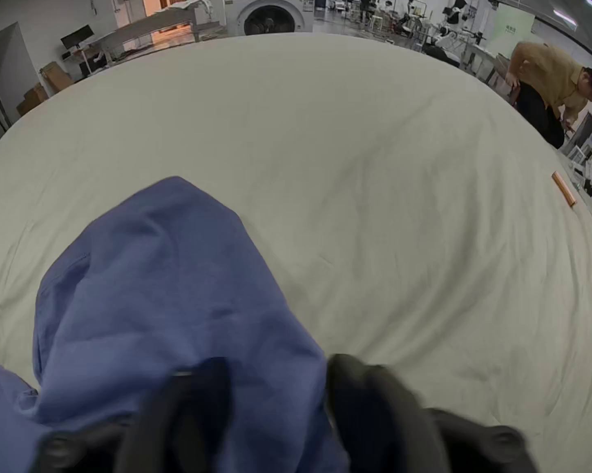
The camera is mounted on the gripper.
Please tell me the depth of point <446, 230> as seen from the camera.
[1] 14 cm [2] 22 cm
[1] 14 cm
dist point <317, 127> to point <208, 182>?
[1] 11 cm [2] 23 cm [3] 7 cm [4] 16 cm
[1] 11 cm
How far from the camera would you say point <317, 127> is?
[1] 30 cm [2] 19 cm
[2] 19 cm
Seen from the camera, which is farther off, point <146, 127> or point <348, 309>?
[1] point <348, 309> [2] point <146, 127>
[2] point <146, 127>
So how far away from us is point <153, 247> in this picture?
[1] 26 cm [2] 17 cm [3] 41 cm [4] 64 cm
[2] 17 cm
